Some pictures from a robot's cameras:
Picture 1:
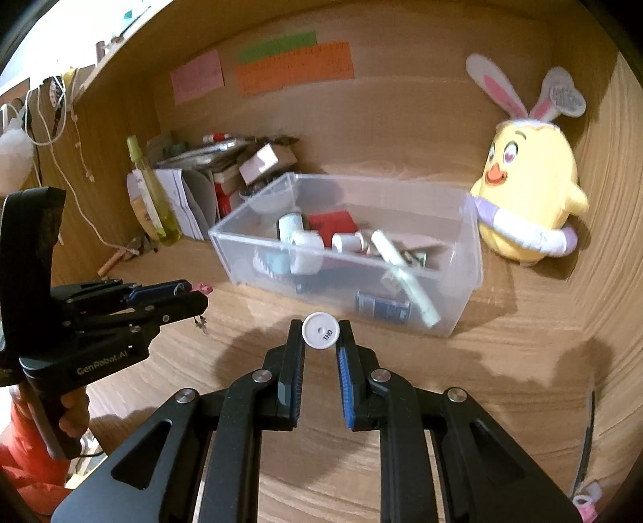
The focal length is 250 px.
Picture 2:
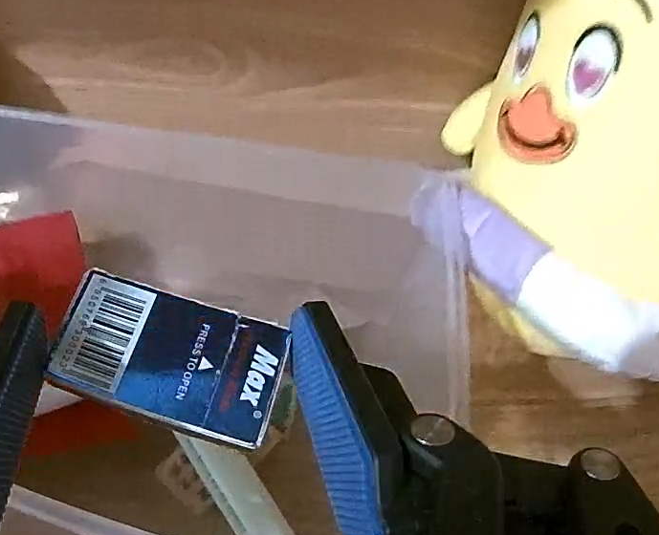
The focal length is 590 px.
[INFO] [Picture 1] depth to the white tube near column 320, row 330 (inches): 4.5
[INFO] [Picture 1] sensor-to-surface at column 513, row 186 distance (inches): 7.4
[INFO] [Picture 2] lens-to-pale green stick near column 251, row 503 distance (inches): 6.9
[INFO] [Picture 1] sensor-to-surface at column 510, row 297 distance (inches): 8.3
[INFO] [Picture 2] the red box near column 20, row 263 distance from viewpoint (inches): 8.7
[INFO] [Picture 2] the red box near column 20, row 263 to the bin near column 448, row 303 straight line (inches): 6.6
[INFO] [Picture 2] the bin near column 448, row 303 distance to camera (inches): 7.4
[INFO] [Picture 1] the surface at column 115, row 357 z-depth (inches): 3.5
